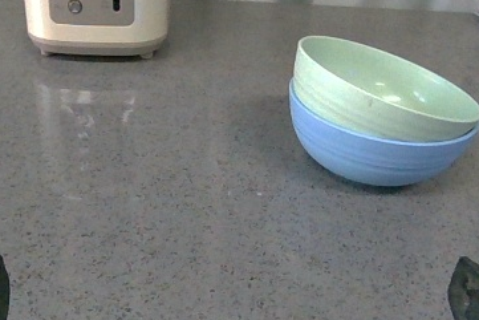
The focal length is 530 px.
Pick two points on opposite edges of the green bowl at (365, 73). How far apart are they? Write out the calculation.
Actual span ≈ 12.3 cm
Opposite edges: (295, 66), (473, 125)
Span in the image = √((473 − 295)² + (125 − 66)²) = 188 px
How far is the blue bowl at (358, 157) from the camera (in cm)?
35.3
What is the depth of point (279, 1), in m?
0.797
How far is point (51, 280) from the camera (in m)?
0.299
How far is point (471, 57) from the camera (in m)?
0.636
